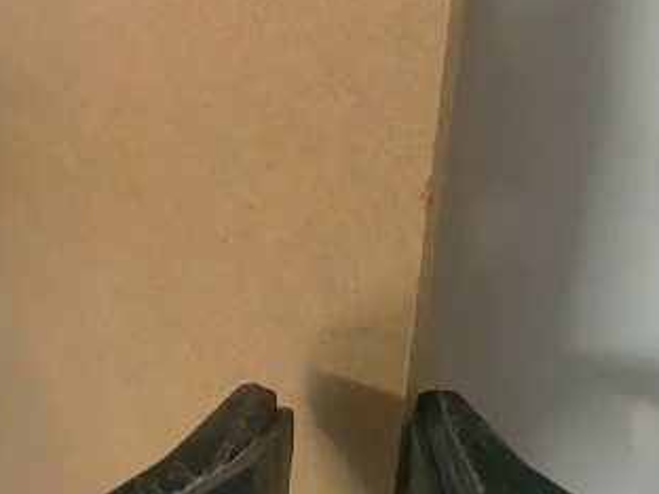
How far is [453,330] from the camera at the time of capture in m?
0.18

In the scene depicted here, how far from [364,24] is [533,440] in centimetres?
8.8

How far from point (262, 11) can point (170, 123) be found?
0.04 m

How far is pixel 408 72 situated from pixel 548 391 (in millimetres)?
72

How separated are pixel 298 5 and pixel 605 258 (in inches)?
2.71

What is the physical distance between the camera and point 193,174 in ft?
0.64

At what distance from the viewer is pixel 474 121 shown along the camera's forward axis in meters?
0.17

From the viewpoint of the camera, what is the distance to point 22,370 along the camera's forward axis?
1.057 feet

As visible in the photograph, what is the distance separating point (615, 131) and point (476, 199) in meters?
0.03

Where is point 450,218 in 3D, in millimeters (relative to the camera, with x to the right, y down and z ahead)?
(23, -5, 176)

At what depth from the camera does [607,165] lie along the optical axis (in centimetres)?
15.8

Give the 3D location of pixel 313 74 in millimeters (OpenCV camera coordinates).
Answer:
(-2, -29, 156)

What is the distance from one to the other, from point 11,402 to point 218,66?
0.21 metres

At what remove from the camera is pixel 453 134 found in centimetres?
17.4

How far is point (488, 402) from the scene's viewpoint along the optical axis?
0.594 ft

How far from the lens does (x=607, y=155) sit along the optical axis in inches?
6.20

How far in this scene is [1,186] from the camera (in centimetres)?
31.2

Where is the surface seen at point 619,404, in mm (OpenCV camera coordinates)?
(53, 29, 163)
